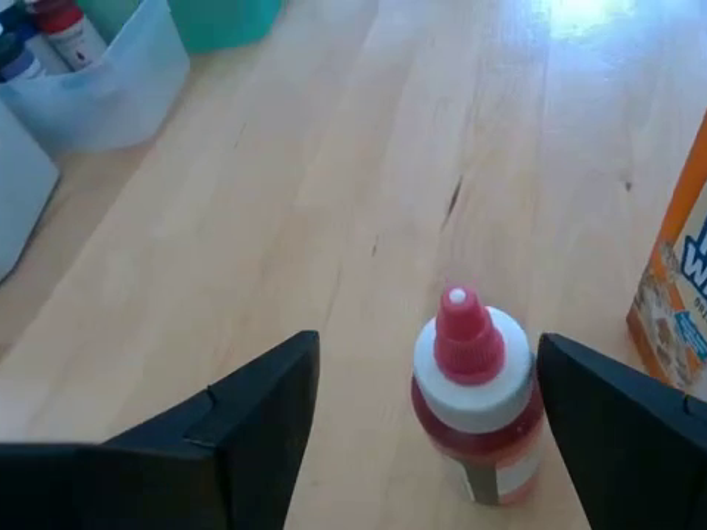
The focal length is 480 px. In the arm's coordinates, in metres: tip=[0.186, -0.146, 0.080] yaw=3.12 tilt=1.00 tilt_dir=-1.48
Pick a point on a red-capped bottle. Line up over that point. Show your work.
Red-capped bottle: pixel (476, 398)
Spot straight below the gripper: (427, 352)
Gap right in the picture ≈ 0.009 m
Gap up in the picture ≈ -0.012 m
Picture right, in the arm's axes = (cos(yaw), sin(yaw)) = (cos(3.12), sin(3.12)) = (-1.000, 0.022)
Picture up, in the arm's axes = (-sin(yaw), cos(yaw)) = (-0.022, -1.000)
Move = gap right · picture right + gap up · picture up = 0.009 · (-1.000, 0.022) + (-0.012) · (-0.022, -1.000) = (-0.009, 0.012) m
Goal = tip + move = (0.186, -0.146) + (-0.009, 0.012) = (0.177, -0.134) m
Length of the move = √((-0.009)² + 0.012²) = 0.015 m
Lined up already (within 0.02 m)? 0.015 < 0.02, so yes
